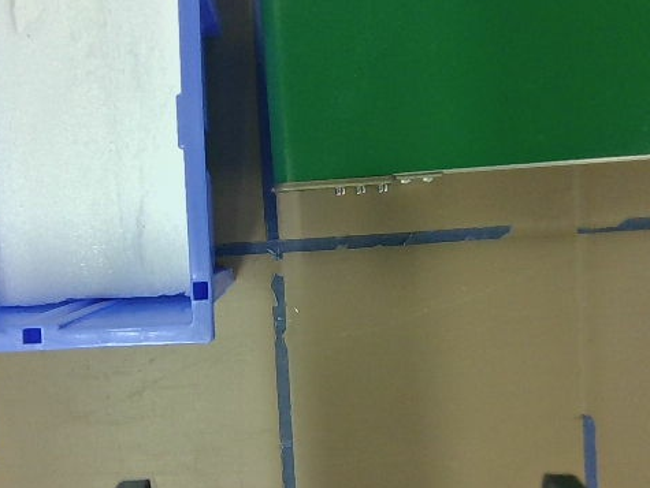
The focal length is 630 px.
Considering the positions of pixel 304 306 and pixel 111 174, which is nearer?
pixel 111 174

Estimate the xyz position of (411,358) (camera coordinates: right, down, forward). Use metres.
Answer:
(0.067, 0.090, 0.500)

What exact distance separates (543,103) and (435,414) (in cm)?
24.5

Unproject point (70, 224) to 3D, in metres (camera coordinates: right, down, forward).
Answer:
(-0.184, -0.014, 0.451)

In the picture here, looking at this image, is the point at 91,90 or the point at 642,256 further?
the point at 642,256

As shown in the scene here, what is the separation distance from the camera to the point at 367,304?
1.630 feet

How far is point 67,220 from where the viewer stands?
0.45m

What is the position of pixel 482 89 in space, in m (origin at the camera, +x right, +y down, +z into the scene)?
(0.104, -0.102, 0.429)

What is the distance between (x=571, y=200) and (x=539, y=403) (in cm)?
16.2

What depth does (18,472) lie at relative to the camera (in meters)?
0.48

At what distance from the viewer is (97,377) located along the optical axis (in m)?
0.48

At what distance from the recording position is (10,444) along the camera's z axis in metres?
0.48

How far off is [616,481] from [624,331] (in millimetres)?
121

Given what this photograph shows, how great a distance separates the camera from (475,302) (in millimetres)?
503

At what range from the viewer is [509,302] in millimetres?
504

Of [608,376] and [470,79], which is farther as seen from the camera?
[608,376]

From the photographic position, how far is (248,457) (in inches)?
19.38

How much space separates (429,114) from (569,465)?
0.992 feet

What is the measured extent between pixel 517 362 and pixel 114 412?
319 mm

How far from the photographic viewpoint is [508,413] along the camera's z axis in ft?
1.66

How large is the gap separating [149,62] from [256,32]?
0.09 meters
